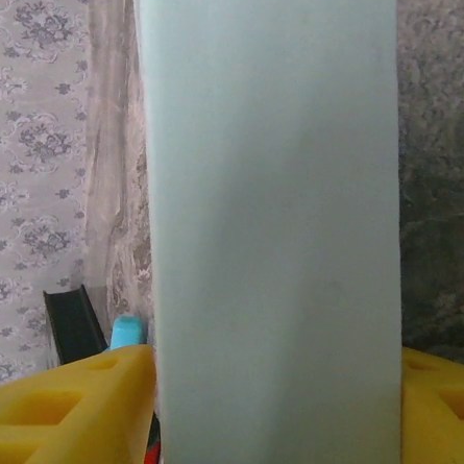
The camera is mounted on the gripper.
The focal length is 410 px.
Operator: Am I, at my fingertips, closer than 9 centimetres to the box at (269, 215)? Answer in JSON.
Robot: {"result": true}
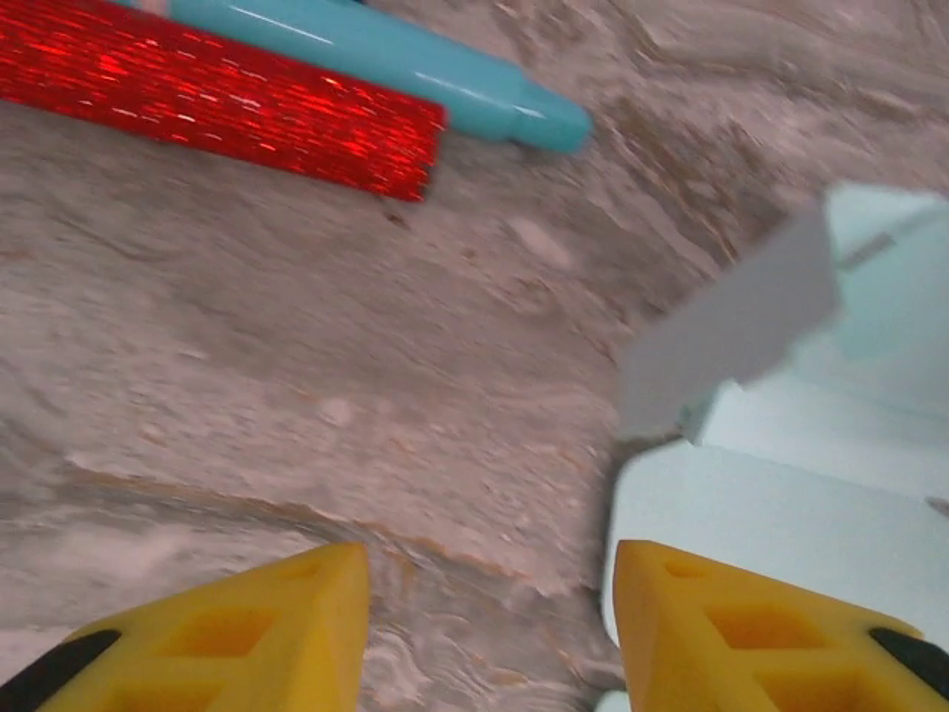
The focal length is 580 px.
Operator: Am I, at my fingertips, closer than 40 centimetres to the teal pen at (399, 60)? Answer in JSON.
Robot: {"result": true}
